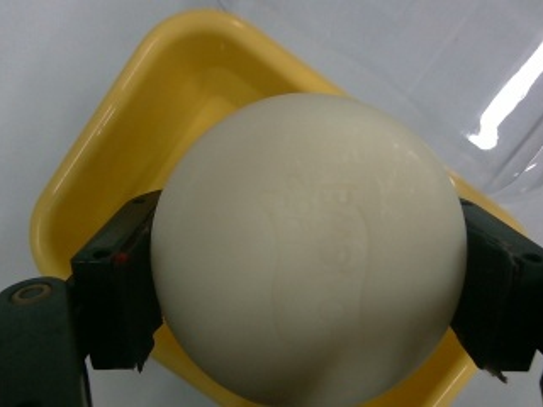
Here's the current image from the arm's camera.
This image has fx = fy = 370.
Q1. Am I right that the smooth white ball located at (309, 246) is closer to the camera than the tray located at (124, 128), or not?
A1. yes

Q2. Am I right that the point at (319, 19) is closer to the camera than the point at (112, 99), or not?
A2. no

Q3. Am I right that the point at (170, 153) is closer to the camera than the point at (133, 111), or not?
A3. no

Q4. Am I right that the point at (136, 156) is closer to the camera than the point at (12, 236), or not?
A4. yes

Q5. What depth does the camera see the point at (508, 80) at? Answer in a sentence.
A5. The distance from the camera to the point at (508, 80) is 13.5 cm.

Q6. What is the direct line distance between the tray located at (124, 128) and the point at (170, 153)? Answer in a sentence.
A6. A straight line from the tray located at (124, 128) to the point at (170, 153) would be 3.1 cm long.

Q7. How far is the smooth white ball located at (309, 246) to the point at (112, 99)? Answer in a sentence.
A7. In the real scene, the smooth white ball located at (309, 246) and the point at (112, 99) are separated by 6.8 cm, point to point.

Q8. How far is the point at (319, 19) located from the point at (133, 111)? Reply in plain English.
A8. Straight-line distance, the point at (319, 19) to the point at (133, 111): 7.6 cm.

